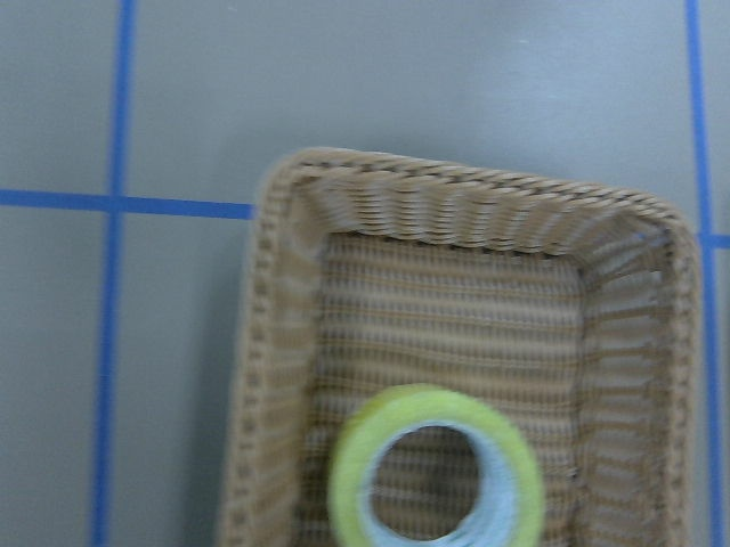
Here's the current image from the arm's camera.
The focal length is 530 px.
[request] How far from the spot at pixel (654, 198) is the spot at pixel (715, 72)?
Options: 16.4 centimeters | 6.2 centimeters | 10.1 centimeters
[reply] 16.4 centimeters
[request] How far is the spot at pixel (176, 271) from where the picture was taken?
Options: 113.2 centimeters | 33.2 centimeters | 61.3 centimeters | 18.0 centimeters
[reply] 33.2 centimeters
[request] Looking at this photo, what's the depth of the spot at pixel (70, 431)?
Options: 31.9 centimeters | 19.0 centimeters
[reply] 31.9 centimeters
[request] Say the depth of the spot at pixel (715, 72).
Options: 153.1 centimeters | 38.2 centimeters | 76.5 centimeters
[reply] 38.2 centimeters
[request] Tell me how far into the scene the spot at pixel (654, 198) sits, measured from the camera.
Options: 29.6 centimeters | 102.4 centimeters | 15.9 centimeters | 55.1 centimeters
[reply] 29.6 centimeters
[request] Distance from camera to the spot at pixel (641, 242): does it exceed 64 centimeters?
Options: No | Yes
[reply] No
